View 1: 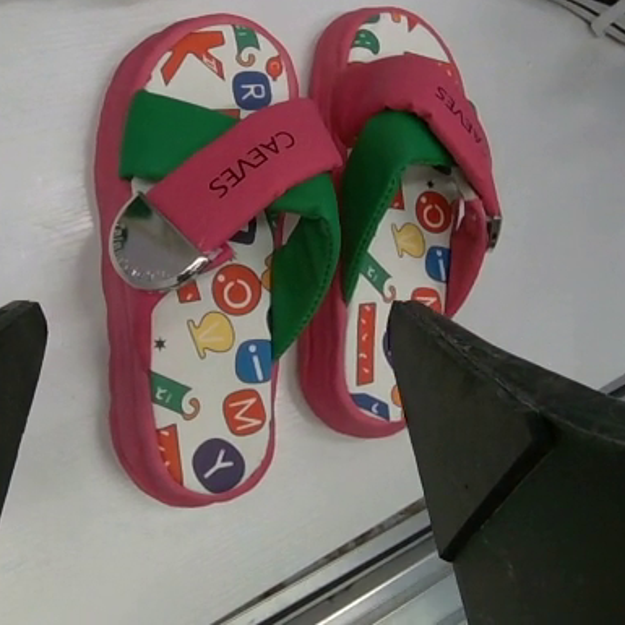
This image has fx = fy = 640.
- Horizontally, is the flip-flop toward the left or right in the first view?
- Left.
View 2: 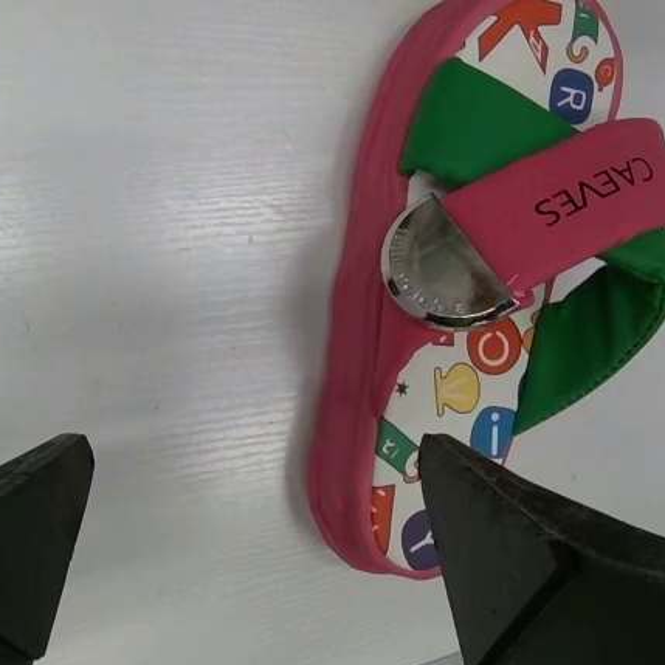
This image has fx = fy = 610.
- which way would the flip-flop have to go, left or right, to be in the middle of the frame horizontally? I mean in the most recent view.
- Left.
